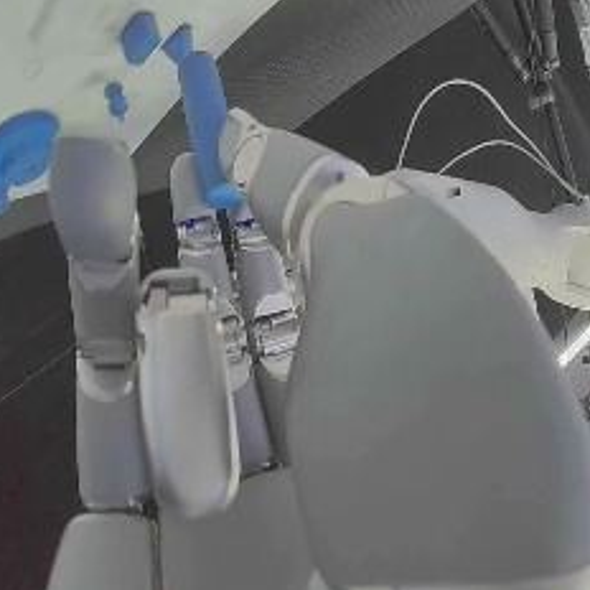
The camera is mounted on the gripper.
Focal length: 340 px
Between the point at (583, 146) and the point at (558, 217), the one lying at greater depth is the point at (583, 146).
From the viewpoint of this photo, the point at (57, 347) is 27.5 inches away.
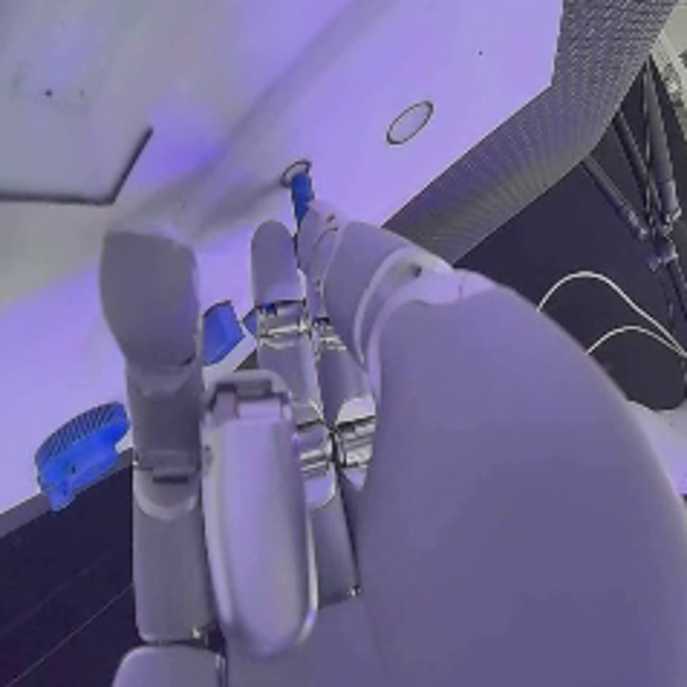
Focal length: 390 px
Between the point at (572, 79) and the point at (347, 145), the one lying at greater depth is the point at (572, 79).
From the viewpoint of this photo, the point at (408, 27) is 4.1 inches away.
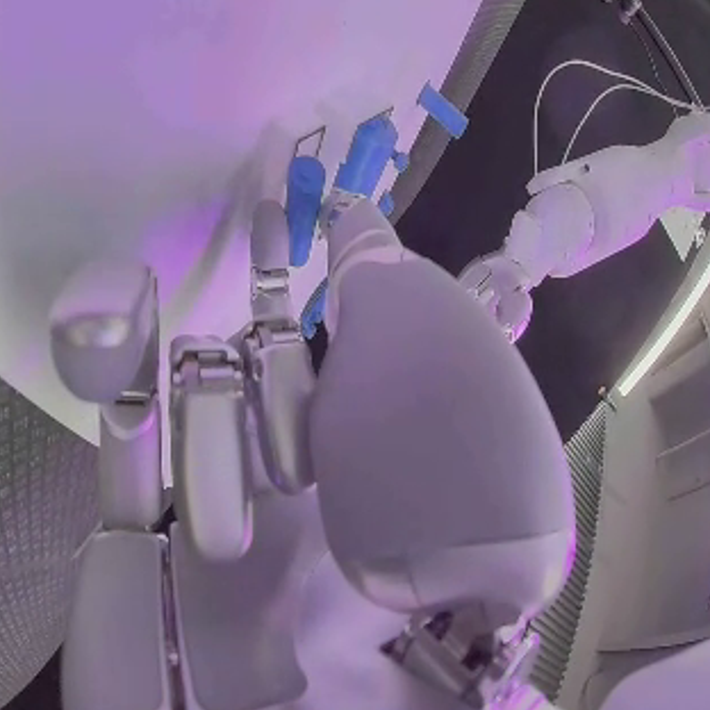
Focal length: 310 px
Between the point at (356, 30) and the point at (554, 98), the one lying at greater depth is the point at (554, 98).
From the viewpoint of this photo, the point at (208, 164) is 3.3 inches away.
